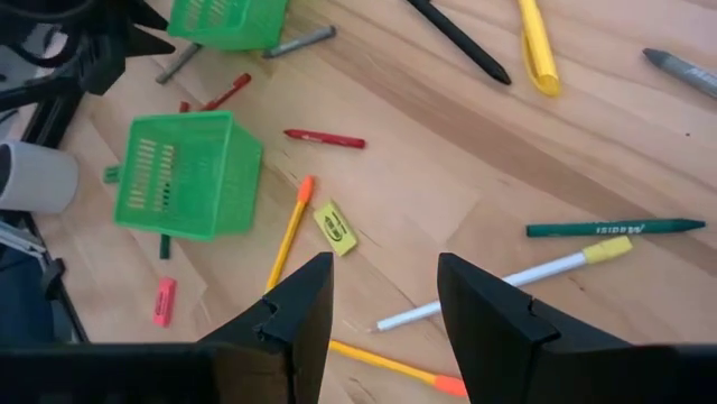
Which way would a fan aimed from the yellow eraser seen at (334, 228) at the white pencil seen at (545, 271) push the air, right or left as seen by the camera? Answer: right
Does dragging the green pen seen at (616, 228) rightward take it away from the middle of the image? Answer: yes
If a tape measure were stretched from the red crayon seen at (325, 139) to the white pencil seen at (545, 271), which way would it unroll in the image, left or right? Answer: right
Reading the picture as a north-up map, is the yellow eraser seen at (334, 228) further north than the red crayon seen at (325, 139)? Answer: no
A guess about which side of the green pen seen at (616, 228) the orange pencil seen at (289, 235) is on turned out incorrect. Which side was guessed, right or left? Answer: right
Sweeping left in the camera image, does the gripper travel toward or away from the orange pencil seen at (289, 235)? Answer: toward
